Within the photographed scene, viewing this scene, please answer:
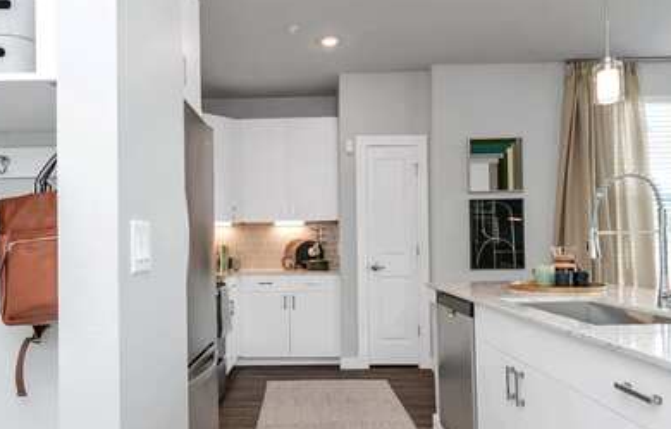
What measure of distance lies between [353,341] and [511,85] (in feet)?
9.29

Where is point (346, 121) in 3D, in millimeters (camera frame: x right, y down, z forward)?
(91, -903, 5303)

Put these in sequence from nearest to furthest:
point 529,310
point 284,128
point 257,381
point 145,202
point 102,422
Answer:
1. point 102,422
2. point 145,202
3. point 529,310
4. point 257,381
5. point 284,128

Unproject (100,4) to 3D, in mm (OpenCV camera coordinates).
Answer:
(-454, -403, 1012)

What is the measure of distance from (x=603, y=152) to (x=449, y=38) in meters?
1.82

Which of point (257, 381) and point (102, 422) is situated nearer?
point (102, 422)

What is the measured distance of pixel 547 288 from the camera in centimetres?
261

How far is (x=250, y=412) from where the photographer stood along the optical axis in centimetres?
367

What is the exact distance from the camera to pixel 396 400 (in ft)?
13.1

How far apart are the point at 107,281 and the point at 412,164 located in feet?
14.9

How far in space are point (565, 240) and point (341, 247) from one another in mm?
2038

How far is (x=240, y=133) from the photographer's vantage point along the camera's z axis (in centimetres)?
548

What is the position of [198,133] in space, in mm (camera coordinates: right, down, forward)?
(-595, -347, 2278)

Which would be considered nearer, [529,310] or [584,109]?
[529,310]

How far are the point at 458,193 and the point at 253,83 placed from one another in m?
2.30

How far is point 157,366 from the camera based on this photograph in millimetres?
1284

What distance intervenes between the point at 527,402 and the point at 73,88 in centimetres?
184

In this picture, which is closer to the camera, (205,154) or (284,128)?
(205,154)

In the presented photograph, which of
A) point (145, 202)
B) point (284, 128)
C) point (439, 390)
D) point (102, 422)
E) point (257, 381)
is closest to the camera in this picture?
point (102, 422)

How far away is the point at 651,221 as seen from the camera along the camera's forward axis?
16.8 feet

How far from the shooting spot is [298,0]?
3684 millimetres

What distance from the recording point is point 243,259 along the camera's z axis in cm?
582

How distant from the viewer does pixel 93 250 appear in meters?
0.98
